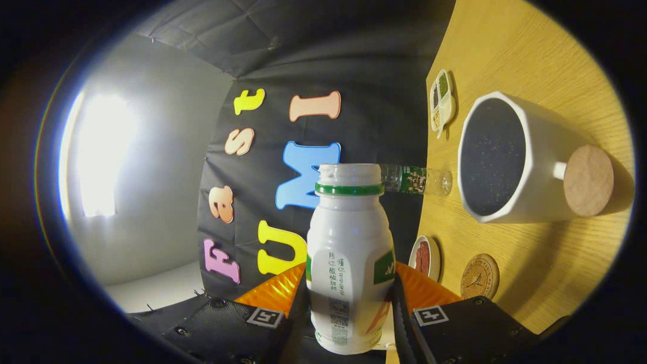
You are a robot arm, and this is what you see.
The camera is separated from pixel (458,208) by 269 mm.
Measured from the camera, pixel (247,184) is 1016 mm away.
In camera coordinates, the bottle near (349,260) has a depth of 86 mm.
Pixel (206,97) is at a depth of 1241 mm.
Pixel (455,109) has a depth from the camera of 309 mm.
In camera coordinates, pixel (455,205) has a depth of 285 mm.
